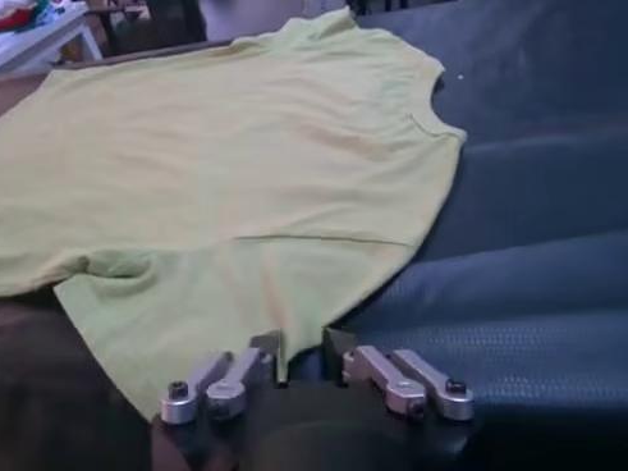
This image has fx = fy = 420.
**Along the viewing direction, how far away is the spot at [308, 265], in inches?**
about 10.9 in

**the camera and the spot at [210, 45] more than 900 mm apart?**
no

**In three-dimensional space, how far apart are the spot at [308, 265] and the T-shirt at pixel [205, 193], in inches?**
about 5.0 in

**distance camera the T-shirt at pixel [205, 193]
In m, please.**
about 0.351 m

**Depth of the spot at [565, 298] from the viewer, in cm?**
about 23.3 cm

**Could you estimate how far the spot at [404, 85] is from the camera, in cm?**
about 43.6 cm

